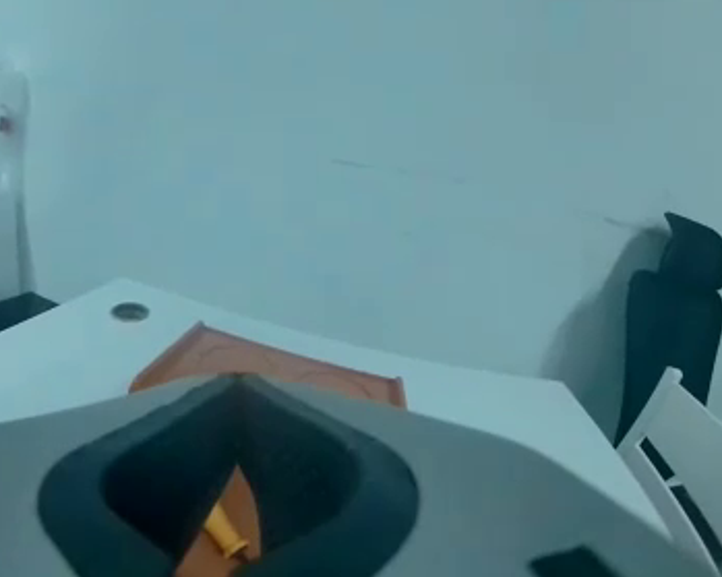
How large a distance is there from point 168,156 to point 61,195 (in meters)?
0.473

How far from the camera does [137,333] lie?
0.409m

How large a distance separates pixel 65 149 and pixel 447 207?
1.166 metres

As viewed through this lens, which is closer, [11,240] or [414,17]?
[414,17]

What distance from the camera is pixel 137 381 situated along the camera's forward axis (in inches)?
9.17

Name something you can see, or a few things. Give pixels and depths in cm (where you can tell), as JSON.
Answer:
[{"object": "container", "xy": [282, 362], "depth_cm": 34.8}, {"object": "screwdriver", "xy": [224, 526]}]

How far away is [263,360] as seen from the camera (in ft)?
1.120

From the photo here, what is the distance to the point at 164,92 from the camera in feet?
1.986

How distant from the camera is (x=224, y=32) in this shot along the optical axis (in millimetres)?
568

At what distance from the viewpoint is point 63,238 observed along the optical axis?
0.728m

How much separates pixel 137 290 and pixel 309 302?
0.431 meters

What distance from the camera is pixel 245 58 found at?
0.601m

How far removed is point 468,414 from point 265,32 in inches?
35.44

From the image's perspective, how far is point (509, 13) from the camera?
610mm

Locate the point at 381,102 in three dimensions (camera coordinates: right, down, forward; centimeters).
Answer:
(7.2, -42.4, 66.8)

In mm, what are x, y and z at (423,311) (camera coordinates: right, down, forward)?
(158, 59, 843)

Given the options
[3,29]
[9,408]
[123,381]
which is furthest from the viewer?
[3,29]

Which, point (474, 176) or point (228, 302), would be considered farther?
point (228, 302)
